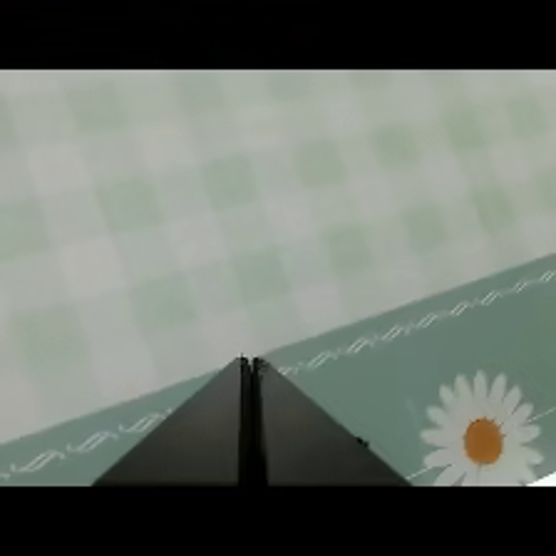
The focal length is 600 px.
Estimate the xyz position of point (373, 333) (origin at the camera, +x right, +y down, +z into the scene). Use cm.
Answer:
(9.0, 3.6, 47.1)

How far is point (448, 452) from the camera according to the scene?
18.84 inches

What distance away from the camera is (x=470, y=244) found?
51.7 centimetres

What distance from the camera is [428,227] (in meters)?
0.504

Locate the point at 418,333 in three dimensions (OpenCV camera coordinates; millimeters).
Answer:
(129, 38, 485)

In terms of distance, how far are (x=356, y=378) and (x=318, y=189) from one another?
0.150 m

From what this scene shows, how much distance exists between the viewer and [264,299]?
443 millimetres

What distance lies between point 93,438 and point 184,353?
8.2 centimetres

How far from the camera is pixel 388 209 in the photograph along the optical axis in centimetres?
49.2

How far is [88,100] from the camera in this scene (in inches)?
16.58

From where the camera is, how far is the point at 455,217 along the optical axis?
51.6 centimetres

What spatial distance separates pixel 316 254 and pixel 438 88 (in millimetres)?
195

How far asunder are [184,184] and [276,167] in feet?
0.245

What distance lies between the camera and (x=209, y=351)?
0.423 m

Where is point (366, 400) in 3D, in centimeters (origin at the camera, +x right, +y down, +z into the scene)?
(8.2, 8.7, 46.0)

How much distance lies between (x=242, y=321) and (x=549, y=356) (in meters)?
0.288

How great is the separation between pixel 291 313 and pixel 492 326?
188 millimetres

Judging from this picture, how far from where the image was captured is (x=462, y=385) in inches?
19.40
